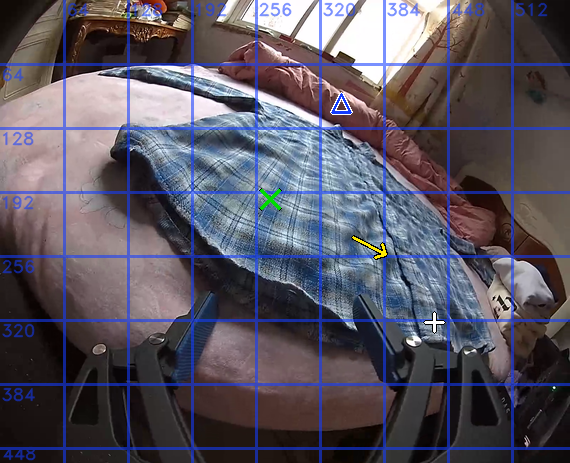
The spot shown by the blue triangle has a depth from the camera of 96 cm.
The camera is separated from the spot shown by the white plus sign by 16 cm.
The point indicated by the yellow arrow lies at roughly 21 cm from the camera.
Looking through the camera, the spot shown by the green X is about 20 cm away.
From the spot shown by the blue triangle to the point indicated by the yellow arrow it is 105 cm.
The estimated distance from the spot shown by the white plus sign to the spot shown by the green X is 20 cm.
